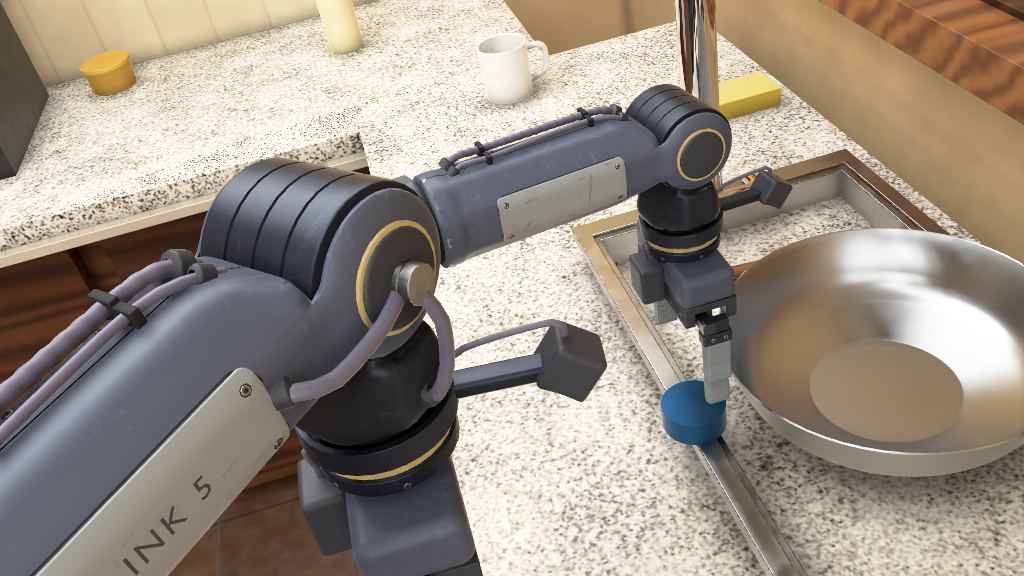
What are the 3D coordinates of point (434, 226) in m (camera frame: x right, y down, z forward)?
(-0.029, -0.023, 0.343)

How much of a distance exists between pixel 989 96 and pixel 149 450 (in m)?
1.001

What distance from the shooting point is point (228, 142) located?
1.645 m

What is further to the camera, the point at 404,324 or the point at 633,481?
the point at 633,481

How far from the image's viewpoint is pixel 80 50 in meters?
2.011

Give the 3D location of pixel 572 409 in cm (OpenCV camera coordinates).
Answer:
(6.4, 12.9, 97.2)

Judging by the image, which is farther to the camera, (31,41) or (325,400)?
(31,41)

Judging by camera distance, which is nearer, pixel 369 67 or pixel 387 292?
pixel 387 292

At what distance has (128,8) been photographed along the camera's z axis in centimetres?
198.6

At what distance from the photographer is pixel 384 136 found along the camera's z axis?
61.27 inches

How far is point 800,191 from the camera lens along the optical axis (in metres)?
1.171

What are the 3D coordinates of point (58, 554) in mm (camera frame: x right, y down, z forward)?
(-120, 71, 243)

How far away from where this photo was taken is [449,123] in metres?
1.553

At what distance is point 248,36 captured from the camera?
2.070 m

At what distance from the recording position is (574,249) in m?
1.201

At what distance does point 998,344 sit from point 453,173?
59.8cm

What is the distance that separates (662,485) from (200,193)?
1.046 m

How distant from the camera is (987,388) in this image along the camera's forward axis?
2.881ft

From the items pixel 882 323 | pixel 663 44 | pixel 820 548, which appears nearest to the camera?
pixel 820 548

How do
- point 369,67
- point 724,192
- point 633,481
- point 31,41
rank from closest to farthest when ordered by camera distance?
point 633,481 < point 724,192 < point 369,67 < point 31,41

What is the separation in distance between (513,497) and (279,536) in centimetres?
134.4

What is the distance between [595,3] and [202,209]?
4.287 ft

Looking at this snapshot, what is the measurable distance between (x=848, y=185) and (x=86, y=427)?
1070 millimetres
